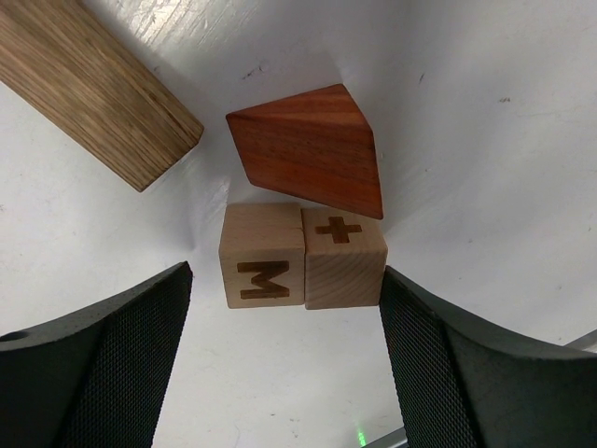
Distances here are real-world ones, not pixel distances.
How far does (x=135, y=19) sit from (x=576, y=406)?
0.134 meters

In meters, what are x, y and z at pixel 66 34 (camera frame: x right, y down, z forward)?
(-0.062, -0.052, 0.097)

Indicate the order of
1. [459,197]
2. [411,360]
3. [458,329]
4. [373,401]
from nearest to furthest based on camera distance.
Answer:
[458,329]
[411,360]
[459,197]
[373,401]

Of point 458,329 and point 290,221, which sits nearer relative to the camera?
point 458,329

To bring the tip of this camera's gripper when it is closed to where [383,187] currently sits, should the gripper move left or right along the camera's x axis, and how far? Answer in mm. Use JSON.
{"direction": "right", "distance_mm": 41}

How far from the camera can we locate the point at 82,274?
0.164 metres

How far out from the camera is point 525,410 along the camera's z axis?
2.11 inches

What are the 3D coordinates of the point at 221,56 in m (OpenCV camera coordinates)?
(-0.024, -0.054, 0.115)

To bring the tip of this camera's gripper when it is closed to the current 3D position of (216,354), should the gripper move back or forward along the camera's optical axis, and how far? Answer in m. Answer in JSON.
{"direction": "forward", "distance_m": 0.055}

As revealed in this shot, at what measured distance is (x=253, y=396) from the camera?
23.2 centimetres

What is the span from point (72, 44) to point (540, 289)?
226 millimetres

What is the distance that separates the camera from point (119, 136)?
4.49 inches

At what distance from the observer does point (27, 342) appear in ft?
0.234

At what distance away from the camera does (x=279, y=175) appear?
0.412ft

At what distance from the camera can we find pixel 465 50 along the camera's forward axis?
0.119 meters

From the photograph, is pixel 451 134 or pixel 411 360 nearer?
pixel 411 360

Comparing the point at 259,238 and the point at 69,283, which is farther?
the point at 69,283

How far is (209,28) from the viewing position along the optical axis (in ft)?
0.363

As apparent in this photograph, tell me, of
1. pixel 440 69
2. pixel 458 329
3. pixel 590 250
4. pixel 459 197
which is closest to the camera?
pixel 458 329

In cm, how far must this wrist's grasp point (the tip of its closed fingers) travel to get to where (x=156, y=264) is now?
5.9

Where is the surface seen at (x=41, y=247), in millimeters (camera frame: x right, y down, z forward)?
(-109, 9, 154)

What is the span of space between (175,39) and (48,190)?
7.8 cm

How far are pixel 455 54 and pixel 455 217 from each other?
6.8 centimetres

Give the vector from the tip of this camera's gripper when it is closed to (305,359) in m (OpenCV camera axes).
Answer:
(0.011, 0.060, 0.063)

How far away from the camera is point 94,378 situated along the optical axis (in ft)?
0.271

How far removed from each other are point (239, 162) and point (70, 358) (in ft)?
0.278
